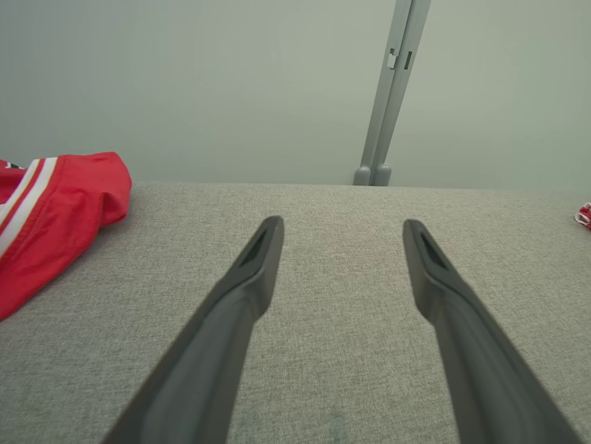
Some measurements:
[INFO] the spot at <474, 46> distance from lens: 0.551 m
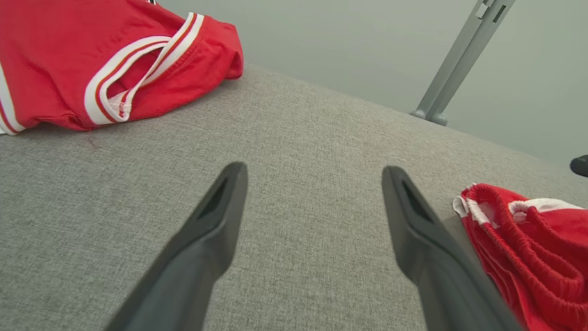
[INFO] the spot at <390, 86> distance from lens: 0.718 m
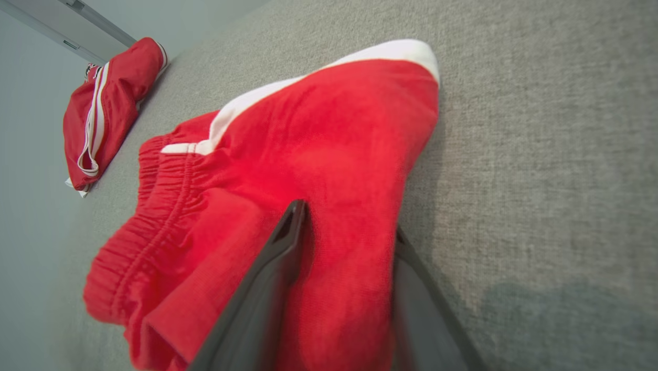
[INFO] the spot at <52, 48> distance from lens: 0.601 m
